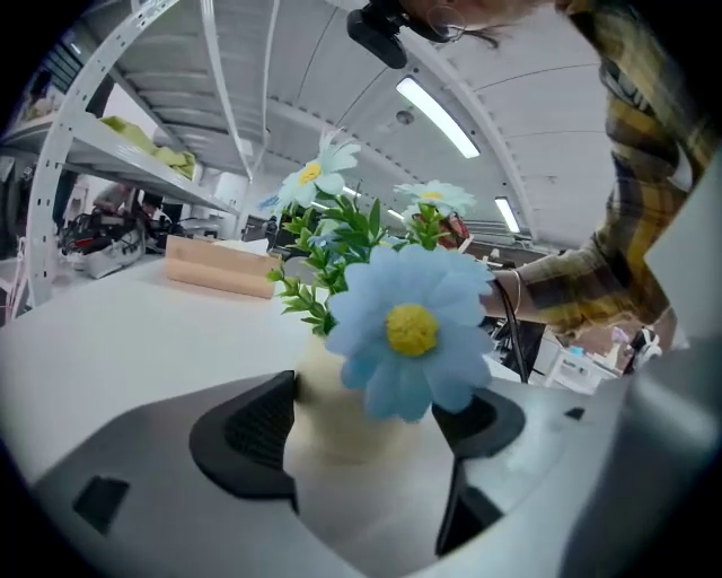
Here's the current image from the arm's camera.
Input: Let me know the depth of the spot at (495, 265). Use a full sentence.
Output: The spot at (495, 265) sits 353 cm from the camera.
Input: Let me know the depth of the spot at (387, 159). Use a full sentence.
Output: The spot at (387, 159) sits 272 cm from the camera.
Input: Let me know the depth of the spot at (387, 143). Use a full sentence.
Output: The spot at (387, 143) sits 232 cm from the camera.
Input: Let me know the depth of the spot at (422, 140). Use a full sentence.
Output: The spot at (422, 140) sits 199 cm from the camera.
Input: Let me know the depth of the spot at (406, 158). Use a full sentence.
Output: The spot at (406, 158) sits 257 cm from the camera.
